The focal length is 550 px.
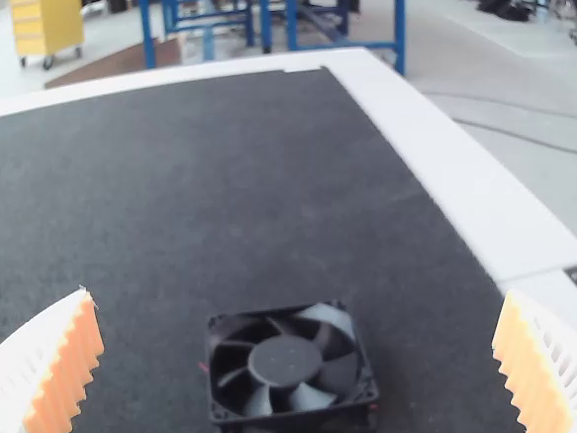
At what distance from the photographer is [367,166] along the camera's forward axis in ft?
1.977

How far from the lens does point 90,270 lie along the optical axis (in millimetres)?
458

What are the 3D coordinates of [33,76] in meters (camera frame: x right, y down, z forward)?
(-2.275, -1.250, 4.207)

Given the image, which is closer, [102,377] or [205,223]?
[102,377]

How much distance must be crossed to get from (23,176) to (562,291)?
0.646 m

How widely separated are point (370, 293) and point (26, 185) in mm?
463

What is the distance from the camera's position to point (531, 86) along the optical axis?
347.2 cm

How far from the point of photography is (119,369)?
13.85 inches

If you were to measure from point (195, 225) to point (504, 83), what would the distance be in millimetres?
3541

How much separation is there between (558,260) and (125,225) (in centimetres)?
41.8

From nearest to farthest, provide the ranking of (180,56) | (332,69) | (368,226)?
1. (368,226)
2. (332,69)
3. (180,56)

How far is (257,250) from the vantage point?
0.472 m

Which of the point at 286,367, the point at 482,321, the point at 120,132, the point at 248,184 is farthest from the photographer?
the point at 120,132

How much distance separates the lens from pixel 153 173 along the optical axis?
621mm

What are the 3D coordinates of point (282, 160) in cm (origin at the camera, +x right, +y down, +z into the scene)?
(-0.7, -6.5, 63.1)

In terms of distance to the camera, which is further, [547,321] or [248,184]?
[248,184]

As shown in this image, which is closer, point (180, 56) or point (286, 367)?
point (286, 367)

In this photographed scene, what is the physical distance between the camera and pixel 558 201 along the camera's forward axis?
2098mm

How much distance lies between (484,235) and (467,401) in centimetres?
21.3

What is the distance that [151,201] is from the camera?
0.563 m

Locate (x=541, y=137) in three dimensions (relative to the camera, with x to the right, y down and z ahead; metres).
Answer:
(1.398, -0.442, 2.691)

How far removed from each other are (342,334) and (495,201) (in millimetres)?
286

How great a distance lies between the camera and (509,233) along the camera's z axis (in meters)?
0.484
